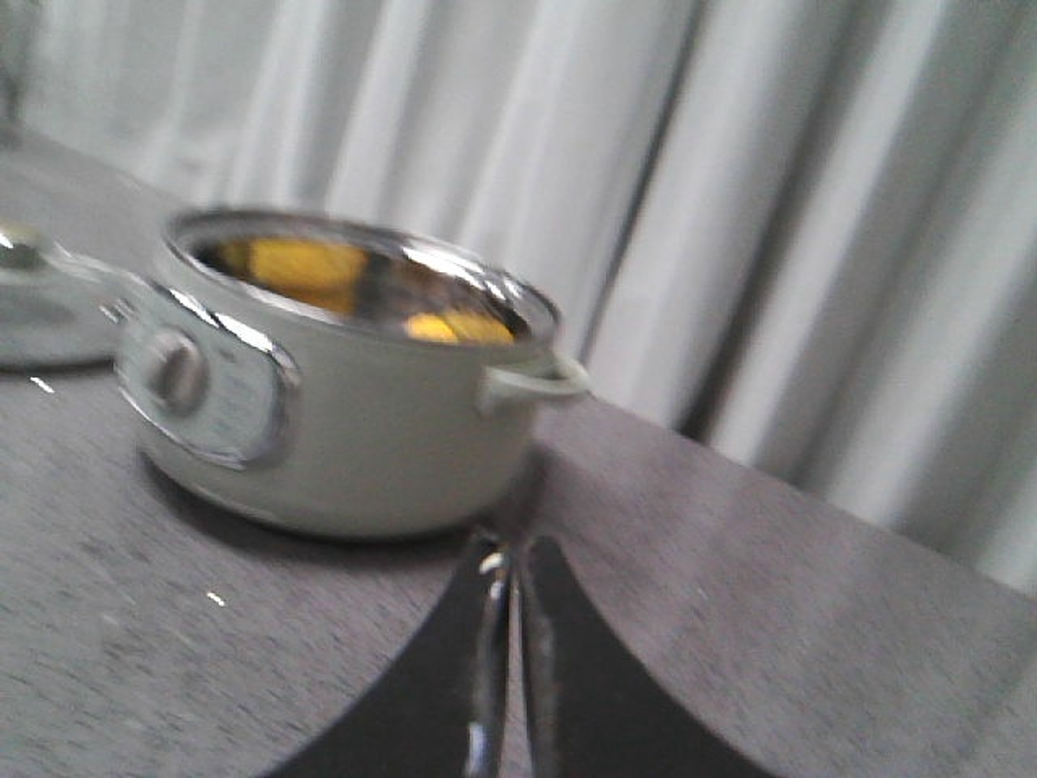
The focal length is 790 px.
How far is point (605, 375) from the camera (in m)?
0.790
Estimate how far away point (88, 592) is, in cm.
35.4
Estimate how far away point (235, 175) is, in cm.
103.1
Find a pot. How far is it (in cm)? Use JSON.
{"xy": [341, 380], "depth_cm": 38.1}
